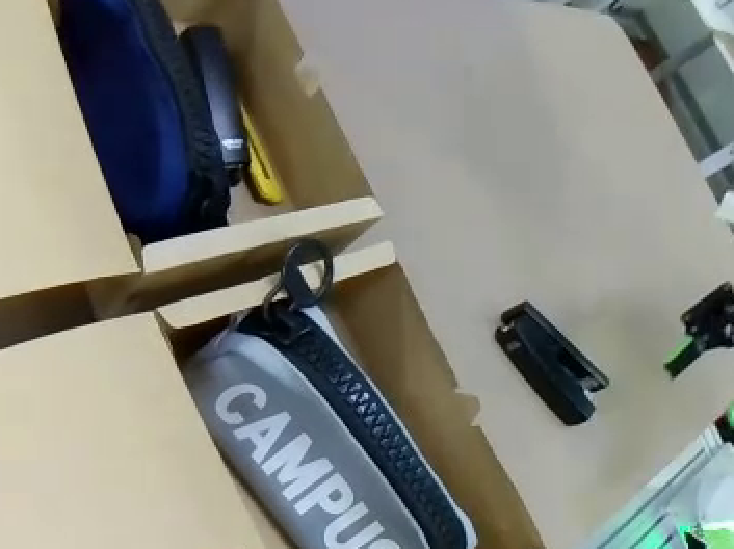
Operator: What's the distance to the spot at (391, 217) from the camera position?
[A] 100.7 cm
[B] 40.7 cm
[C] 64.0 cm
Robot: C
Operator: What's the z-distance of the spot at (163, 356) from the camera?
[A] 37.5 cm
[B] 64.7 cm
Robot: A
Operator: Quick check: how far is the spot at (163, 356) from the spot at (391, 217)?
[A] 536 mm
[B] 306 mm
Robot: B
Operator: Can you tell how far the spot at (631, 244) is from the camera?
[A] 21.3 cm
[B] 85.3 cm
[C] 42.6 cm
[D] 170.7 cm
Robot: B
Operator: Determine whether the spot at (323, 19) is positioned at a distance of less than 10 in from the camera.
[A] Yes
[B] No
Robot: B
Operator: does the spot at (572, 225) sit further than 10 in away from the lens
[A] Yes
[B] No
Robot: A
